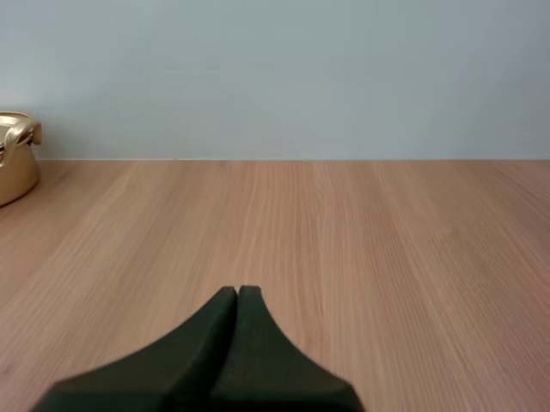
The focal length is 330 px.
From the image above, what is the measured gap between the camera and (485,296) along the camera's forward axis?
0.275m

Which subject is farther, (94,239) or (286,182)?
(286,182)

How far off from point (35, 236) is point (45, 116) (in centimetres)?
20.6

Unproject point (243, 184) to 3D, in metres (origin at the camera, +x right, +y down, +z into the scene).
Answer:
(-0.043, -0.032, 0.430)

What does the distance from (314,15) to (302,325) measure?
1.101ft

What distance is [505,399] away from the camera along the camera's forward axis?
20.9 centimetres

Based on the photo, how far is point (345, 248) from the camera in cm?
32.7

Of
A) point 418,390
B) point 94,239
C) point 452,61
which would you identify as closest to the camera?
point 418,390

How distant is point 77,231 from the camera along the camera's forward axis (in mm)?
360

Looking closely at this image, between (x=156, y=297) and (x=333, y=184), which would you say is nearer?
(x=156, y=297)

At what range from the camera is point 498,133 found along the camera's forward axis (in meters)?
0.449

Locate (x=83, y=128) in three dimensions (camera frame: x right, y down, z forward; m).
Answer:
(-0.277, -0.116, 0.473)

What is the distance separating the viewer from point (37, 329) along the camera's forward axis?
26.0 cm

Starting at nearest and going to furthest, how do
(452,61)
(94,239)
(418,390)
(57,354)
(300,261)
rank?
(418,390)
(57,354)
(300,261)
(94,239)
(452,61)

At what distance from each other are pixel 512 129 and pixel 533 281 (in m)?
0.253

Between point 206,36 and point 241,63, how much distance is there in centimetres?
5.1

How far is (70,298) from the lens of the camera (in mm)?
284

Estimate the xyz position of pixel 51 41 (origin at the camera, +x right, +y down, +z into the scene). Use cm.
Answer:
(-27.8, -20.7, 40.6)

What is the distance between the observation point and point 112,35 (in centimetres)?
39.8

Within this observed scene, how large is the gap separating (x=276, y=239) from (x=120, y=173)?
0.261 m

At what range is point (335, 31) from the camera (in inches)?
15.19

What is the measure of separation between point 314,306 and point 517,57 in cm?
38.8

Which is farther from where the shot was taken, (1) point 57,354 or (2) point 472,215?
(2) point 472,215
